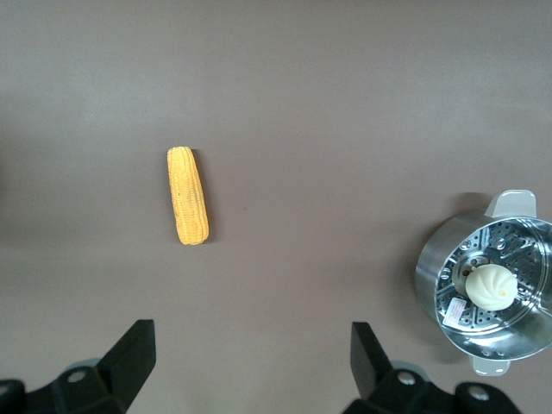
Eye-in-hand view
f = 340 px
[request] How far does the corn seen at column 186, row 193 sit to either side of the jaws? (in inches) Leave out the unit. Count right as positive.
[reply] -4.9
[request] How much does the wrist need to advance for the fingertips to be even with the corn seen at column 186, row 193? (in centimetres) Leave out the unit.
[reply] 35.5
